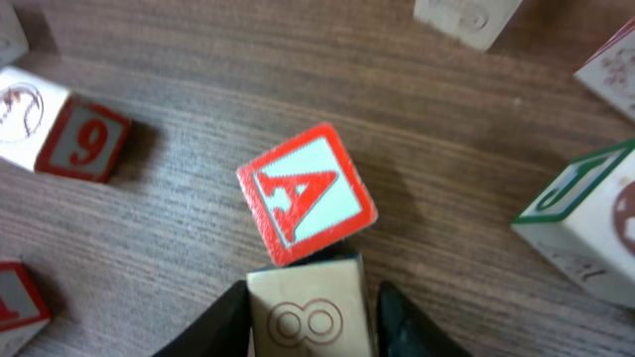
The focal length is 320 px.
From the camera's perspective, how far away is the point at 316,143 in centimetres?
8.5

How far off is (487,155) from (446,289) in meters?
0.046

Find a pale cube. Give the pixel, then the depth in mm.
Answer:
(466,15), 101 mm

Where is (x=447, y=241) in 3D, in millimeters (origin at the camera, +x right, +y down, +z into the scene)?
(44, 21, 105)

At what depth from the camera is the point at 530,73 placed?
10.9 cm

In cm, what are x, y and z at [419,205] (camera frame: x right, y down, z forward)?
(3.5, 0.9, 10.8)

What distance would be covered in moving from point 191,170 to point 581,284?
133mm

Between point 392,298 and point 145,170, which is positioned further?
point 145,170

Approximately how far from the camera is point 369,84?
118 millimetres

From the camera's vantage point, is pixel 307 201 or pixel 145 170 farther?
pixel 145 170

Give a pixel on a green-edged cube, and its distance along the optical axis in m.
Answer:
(585, 223), 0.073 m

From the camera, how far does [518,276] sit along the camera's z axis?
0.100m

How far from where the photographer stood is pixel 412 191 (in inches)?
4.30

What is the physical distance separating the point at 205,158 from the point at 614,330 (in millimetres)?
143

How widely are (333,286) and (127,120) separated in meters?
0.104

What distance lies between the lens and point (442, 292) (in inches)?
4.05

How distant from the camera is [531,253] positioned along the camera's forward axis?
100 millimetres

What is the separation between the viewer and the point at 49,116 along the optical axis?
0.101 meters

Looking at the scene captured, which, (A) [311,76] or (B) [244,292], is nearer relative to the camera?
(B) [244,292]
